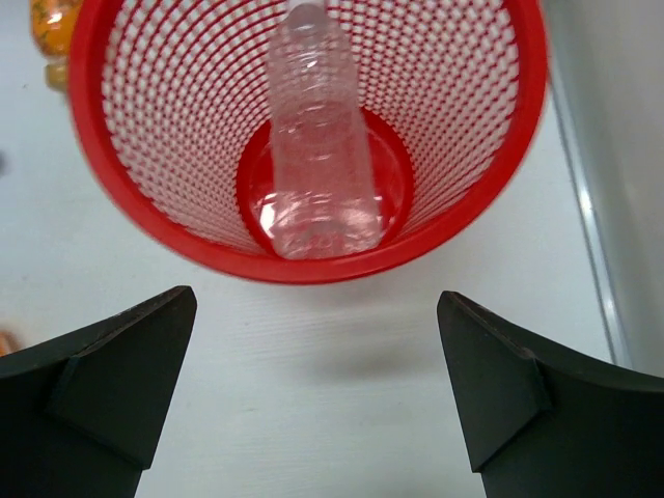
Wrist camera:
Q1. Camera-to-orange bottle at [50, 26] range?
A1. 41 cm.

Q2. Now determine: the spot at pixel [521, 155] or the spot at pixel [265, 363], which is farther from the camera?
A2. The spot at pixel [265, 363].

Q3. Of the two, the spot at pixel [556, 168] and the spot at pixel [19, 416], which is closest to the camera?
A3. The spot at pixel [19, 416].

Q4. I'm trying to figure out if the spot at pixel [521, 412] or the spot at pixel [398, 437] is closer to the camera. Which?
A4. The spot at pixel [521, 412].

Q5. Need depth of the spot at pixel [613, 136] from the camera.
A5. 42 cm.

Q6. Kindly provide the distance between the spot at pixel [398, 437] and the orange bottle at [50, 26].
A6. 54 cm.

